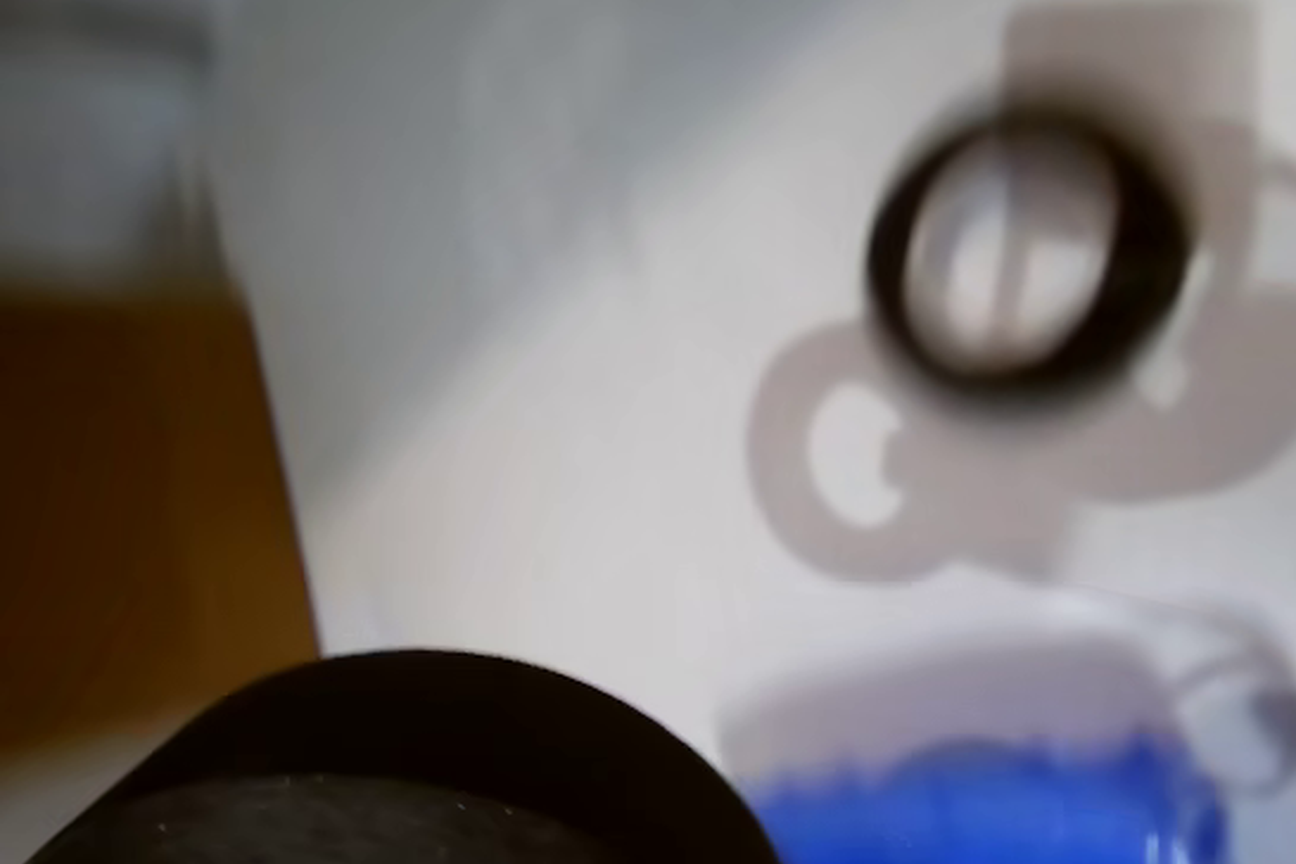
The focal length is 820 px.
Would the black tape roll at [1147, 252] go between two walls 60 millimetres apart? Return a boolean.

False

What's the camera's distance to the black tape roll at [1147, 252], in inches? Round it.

I'd say 8 inches.

